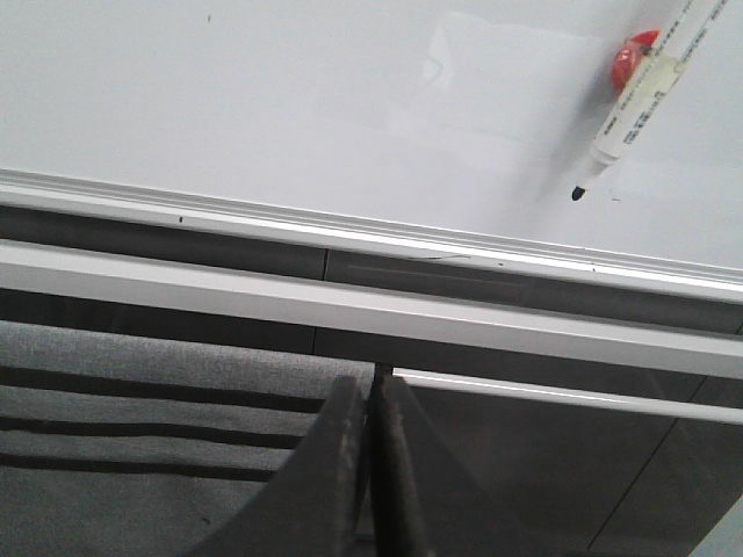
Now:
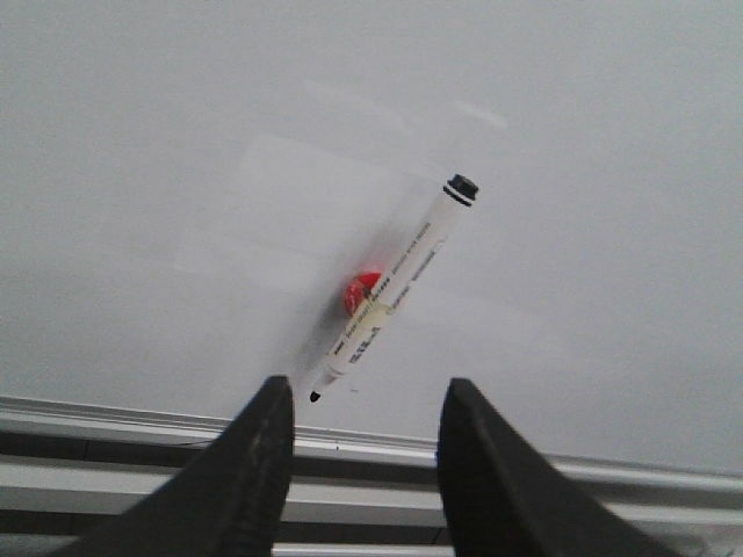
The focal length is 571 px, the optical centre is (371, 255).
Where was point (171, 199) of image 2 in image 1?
out of view
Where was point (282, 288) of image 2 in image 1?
[535, 67]
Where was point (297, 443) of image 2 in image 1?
[550, 261]
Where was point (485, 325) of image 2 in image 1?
out of view
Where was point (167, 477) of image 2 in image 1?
[414, 299]
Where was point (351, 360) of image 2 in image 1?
[625, 139]
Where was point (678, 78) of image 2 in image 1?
out of view
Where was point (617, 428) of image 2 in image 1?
out of view
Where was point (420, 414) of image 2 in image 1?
[701, 228]
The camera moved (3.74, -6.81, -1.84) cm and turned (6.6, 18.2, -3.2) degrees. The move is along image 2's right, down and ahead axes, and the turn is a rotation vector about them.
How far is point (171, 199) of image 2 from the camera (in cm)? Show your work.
Same point in image 1: out of view, so can't triangulate
Depth by eye ~ 26.2 cm
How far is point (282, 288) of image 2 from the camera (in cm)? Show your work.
Same point in image 1: (535, 67)
Lens distortion: small
Corrected for the turn = (535, 67) rotated by (-6.6, -18.2, 3.2) degrees = (355, 148)
Shift in y = 148 - 288 = -140 px
Pixels from centre = 148 - 255 = -107 px
Depth = (focal length * move down - pixels from centre * move ahead) / shift = (571 * (-6.81) - (-107) * (-1.84)) / (-140) = (-3888.51 - 196.88) / (-140) = -4085.39 / (-140) = 29.2 cm
